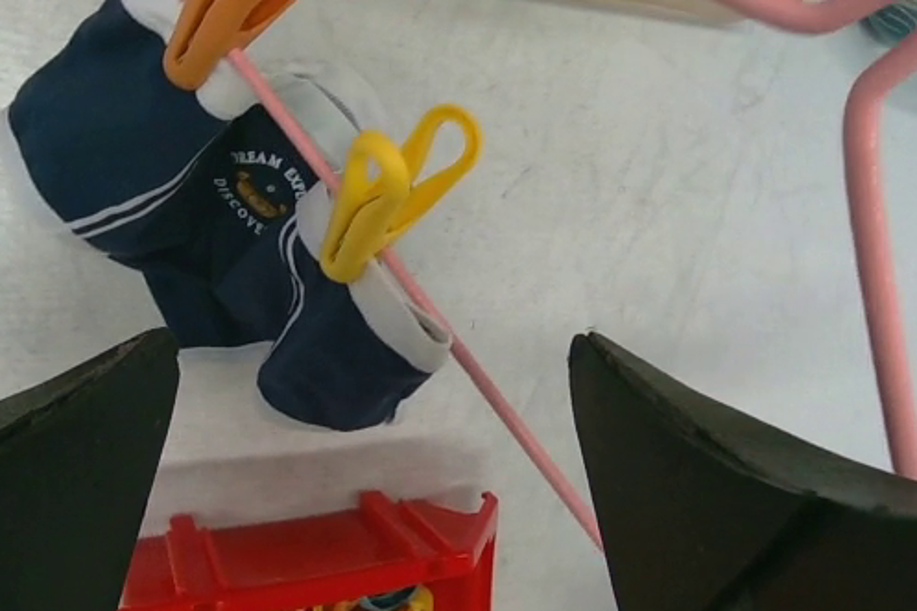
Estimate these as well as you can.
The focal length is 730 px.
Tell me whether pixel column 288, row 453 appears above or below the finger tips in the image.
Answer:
below
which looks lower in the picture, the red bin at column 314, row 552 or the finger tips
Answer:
the red bin at column 314, row 552
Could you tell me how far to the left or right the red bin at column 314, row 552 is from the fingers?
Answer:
left 0.031 metres
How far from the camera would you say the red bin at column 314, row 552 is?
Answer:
roughly 0.303 metres
